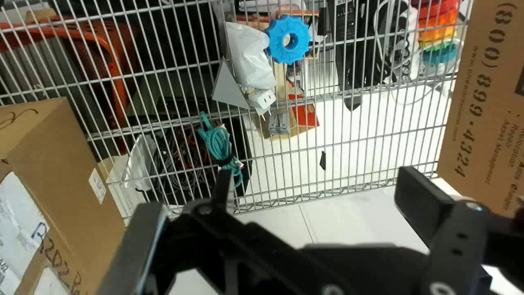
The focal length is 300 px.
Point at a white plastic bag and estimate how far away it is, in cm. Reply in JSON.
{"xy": [248, 40], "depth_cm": 49.7}
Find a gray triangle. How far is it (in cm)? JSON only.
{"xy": [228, 94], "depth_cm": 55.1}
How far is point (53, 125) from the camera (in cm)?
49.5
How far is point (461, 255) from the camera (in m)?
0.083
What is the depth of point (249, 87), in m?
0.556
